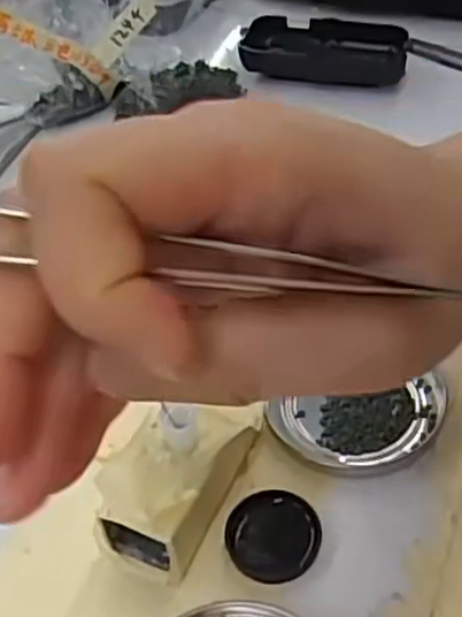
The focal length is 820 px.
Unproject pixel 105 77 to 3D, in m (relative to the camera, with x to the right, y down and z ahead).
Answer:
(-0.079, -0.146, 0.521)

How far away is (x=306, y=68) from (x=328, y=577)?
0.354 m

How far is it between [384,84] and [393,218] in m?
0.406

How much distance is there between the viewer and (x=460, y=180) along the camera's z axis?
18.8 centimetres

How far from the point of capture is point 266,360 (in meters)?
0.158

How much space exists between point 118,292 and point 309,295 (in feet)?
0.121

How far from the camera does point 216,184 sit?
145 millimetres

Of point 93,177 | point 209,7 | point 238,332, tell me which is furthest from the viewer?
point 209,7

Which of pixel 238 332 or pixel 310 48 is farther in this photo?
pixel 310 48

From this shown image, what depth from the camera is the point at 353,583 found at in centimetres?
30.2

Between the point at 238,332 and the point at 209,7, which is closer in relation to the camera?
the point at 238,332

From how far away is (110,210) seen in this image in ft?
0.447

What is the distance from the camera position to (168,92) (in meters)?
0.517

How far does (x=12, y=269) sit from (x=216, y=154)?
0.141ft

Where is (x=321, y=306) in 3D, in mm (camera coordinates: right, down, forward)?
(17, 0, 155)

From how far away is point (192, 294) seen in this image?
154mm

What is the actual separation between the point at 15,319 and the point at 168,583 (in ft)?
0.596

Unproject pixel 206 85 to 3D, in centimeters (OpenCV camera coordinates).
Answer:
(-1.6, -14.3, 52.6)

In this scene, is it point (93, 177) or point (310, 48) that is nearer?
point (93, 177)

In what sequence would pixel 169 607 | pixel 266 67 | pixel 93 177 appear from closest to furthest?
pixel 93 177
pixel 169 607
pixel 266 67

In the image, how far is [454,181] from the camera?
0.186m

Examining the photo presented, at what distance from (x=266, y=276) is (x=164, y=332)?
0.89 inches

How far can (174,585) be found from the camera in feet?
1.000
